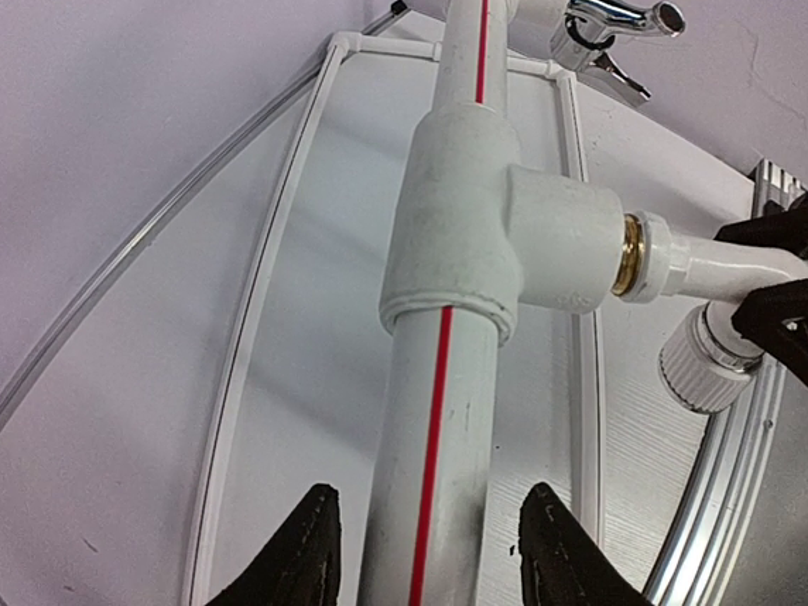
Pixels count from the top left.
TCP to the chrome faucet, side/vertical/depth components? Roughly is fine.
Go 8 cm right, 10 cm up and 20 cm forward.

